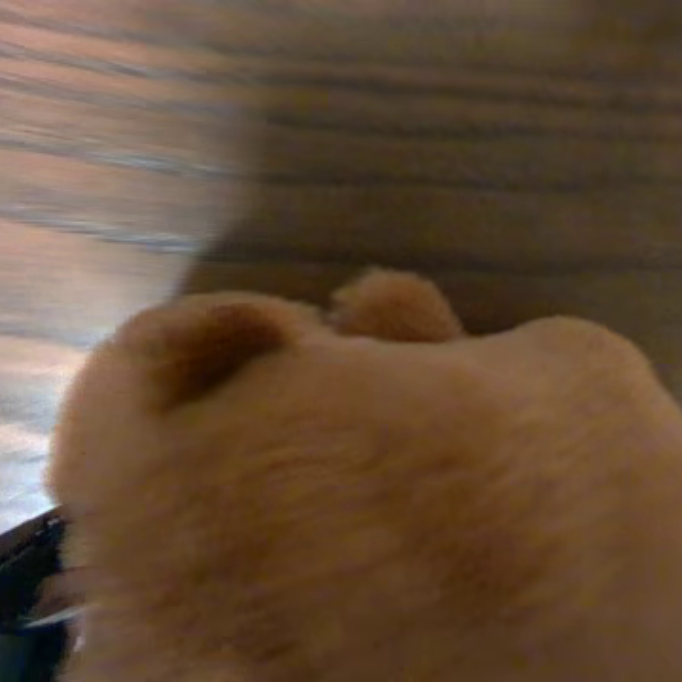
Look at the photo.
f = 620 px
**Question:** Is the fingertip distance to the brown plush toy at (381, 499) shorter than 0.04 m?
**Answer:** Yes

